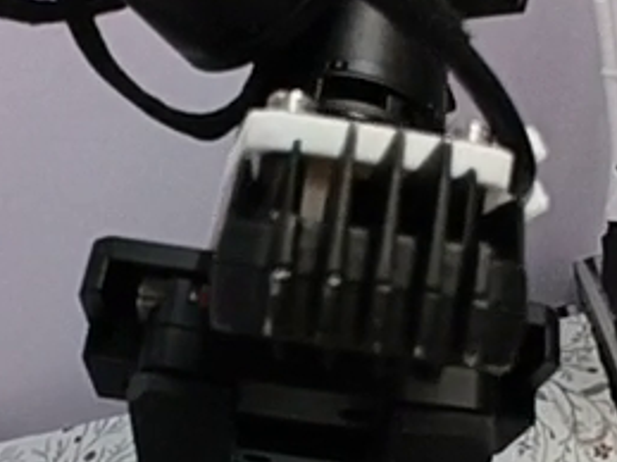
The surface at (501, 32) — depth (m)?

roughly 0.661 metres

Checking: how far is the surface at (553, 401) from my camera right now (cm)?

roughly 59.8 centimetres

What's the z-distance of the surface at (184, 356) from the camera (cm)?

roughly 15.6 centimetres

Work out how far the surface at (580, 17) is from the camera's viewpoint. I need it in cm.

roughly 64.9 centimetres

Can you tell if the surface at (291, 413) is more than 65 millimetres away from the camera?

yes

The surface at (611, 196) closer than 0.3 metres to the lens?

no

